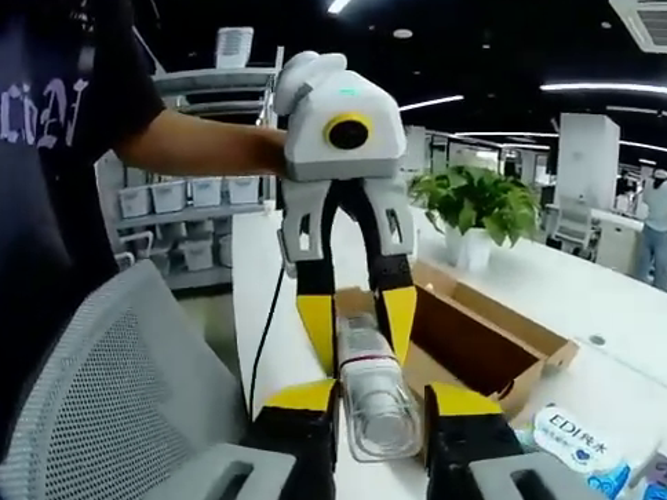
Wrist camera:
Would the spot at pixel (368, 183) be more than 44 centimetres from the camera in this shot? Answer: No.
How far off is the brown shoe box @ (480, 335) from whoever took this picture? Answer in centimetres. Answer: 33.9 centimetres.
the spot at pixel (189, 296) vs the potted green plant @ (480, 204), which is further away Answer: The spot at pixel (189, 296).
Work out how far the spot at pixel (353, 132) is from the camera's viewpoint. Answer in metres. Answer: 0.157 metres.
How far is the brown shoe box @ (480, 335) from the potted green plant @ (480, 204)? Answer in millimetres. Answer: 454 millimetres.
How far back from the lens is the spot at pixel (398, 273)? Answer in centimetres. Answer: 17.0 centimetres.
